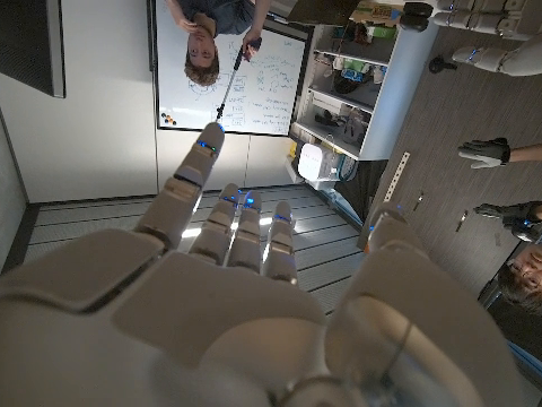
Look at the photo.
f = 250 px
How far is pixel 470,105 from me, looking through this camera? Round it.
Depth: 1.4 m.
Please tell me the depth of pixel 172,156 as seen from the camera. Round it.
Looks like 2.3 m.
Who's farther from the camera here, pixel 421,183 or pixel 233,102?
Pixel 233,102 is deeper.
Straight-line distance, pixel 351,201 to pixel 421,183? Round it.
Roughly 0.8 m.
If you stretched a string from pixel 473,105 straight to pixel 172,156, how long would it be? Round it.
Best guess: 2.3 m.
